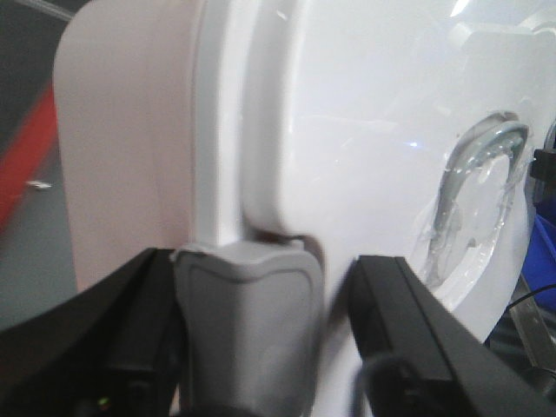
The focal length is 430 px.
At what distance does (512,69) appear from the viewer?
0.534 ft

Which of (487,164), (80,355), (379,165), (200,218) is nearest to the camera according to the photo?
(80,355)

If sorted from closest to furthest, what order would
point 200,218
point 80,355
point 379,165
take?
point 80,355 < point 200,218 < point 379,165

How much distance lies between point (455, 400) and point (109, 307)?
0.06 m

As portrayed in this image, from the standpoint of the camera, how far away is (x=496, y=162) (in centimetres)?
17.8

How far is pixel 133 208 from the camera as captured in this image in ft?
0.36

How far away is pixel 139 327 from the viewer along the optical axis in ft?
0.27

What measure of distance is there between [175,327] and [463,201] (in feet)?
0.43

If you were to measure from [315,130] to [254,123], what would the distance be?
14 mm

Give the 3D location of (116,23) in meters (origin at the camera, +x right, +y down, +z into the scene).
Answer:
(-0.036, -0.040, 0.103)

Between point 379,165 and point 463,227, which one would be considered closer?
point 379,165

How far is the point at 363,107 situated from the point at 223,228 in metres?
0.04

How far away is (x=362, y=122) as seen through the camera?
10.4 cm

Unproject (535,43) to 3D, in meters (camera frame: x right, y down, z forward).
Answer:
(0.106, -0.058, 0.170)

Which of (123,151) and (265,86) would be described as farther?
(123,151)

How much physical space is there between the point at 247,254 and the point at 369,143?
44mm

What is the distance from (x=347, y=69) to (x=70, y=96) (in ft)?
0.24

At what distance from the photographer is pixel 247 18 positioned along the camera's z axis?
0.260 feet

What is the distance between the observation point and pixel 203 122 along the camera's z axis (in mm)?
84

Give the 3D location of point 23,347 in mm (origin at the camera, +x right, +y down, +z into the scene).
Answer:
(-38, 25, 67)

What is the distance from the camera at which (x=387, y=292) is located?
95 millimetres

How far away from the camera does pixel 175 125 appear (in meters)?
0.09

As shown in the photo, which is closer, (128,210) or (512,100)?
(128,210)
